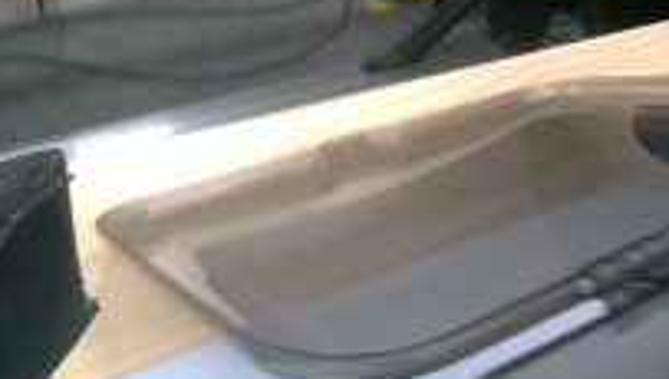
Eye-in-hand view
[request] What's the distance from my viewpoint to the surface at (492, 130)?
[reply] ~0.333 m
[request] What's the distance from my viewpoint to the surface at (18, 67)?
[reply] ~1.253 m
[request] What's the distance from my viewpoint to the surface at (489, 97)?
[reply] ~0.352 m
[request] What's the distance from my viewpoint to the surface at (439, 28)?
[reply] ~1.434 m
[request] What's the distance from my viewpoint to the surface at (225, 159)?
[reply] ~0.287 m
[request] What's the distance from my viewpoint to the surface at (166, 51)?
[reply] ~1.366 m
